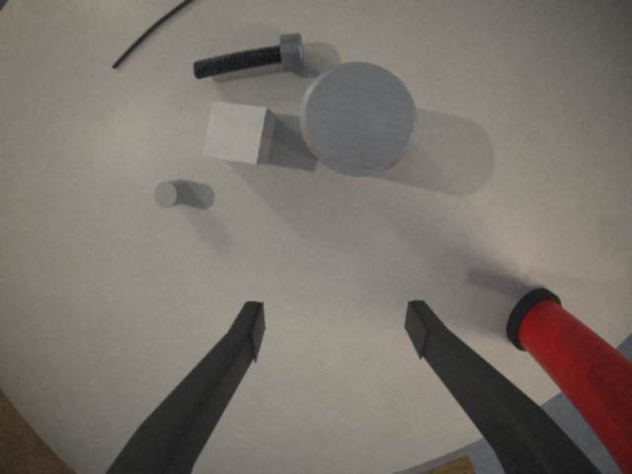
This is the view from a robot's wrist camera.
How far back from the lens is the cube at 240,133? A rough figure will do.
23 centimeters
does the spot at 546,129 sit further than 20 centimeters away from the lens
Yes
From where this photo was taken, how far away is the bolt at 256,58? A rough figure will do.
23 centimeters
How far is the spot at 41,337 from where the picture was taken? A rough figure will do.
36 centimeters
Depth of the spot at 102,360 from the viewer? A rough figure will do.
36 centimeters
How much extra depth does the cylinder at 172,193 have over the can at 358,118? A rough figure will do.
9 centimeters
Next, the distance between the bolt at 256,58 and the cylinder at 172,193. A rough figure will do.
15 centimeters
Checking: how far is the spot at 360,437 from my camera right now? A rough figure will do.
38 centimeters
